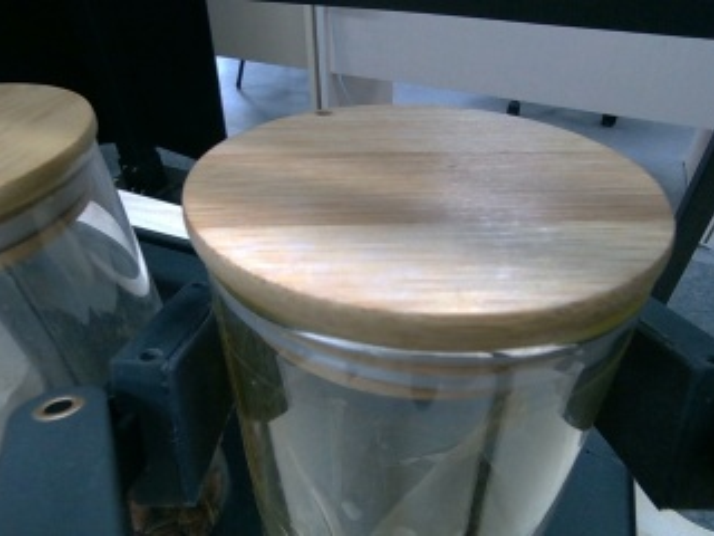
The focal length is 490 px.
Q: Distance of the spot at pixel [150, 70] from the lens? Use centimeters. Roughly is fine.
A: 111 cm
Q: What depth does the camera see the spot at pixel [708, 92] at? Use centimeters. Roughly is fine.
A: 113 cm
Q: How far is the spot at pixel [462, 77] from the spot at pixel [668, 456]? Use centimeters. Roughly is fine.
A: 142 cm
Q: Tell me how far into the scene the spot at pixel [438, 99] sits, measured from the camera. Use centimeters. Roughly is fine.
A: 218 cm
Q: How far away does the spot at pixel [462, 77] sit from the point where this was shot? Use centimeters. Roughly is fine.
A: 136 cm
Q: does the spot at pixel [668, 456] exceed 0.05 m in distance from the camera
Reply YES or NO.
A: YES
